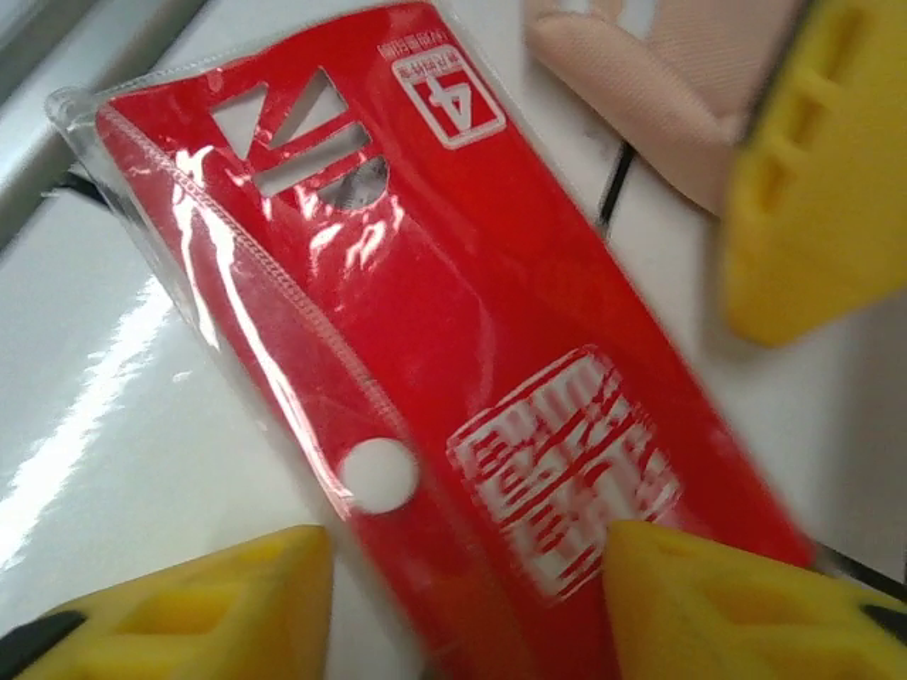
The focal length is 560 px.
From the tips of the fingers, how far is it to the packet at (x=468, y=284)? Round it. 5 cm
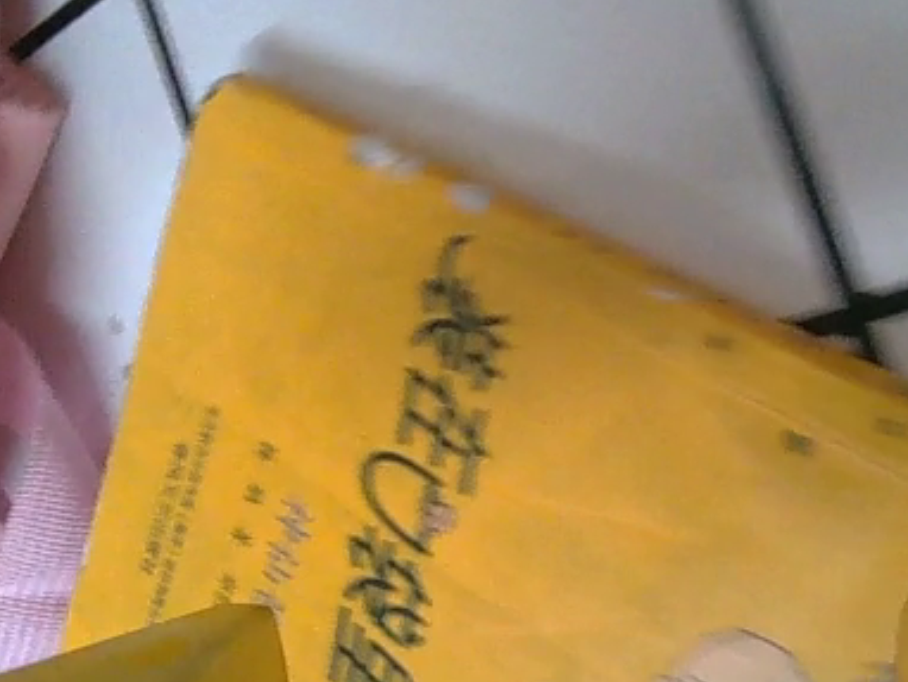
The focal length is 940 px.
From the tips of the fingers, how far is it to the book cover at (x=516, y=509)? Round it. 4 cm
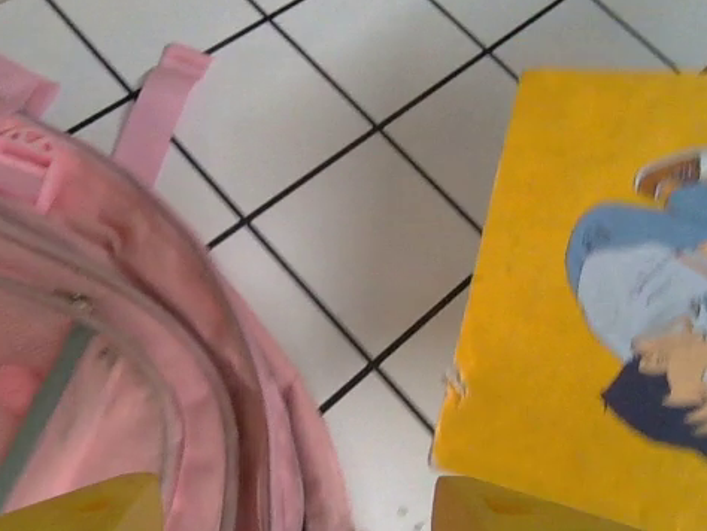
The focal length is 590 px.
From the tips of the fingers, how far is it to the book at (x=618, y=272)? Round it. 15 cm
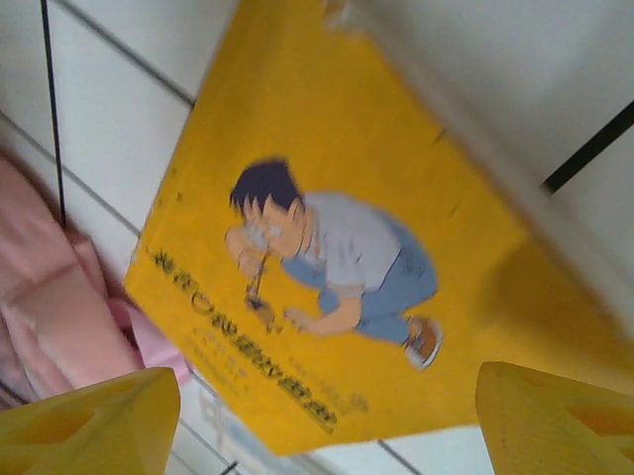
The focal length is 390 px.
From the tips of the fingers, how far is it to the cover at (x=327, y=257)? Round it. 6 cm
